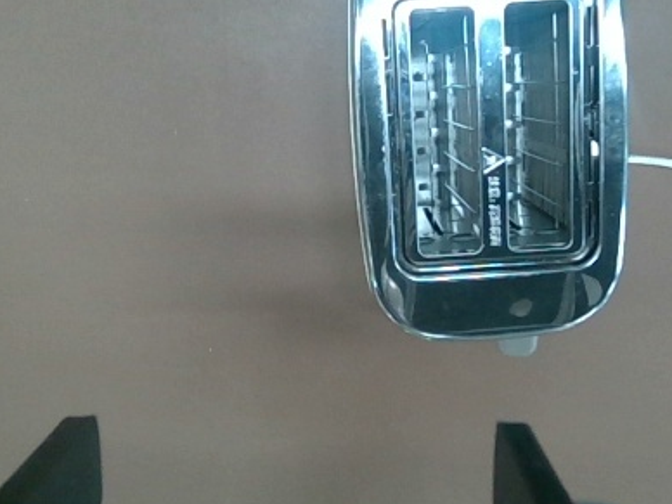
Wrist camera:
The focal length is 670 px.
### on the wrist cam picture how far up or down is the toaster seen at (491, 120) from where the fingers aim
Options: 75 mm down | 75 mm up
75 mm up

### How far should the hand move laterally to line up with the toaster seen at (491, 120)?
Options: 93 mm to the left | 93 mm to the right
93 mm to the right

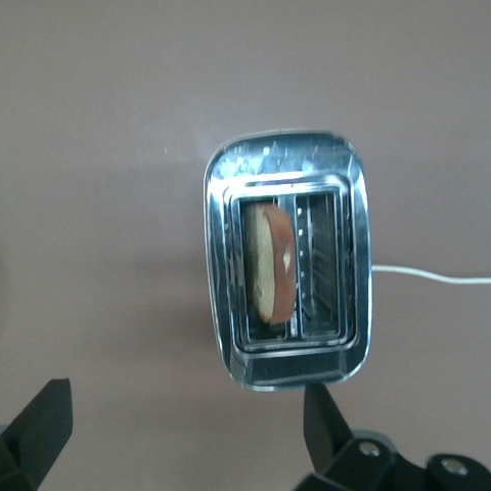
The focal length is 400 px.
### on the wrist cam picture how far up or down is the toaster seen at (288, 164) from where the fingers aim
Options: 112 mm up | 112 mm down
112 mm up

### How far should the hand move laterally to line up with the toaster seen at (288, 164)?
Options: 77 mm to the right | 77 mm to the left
77 mm to the right

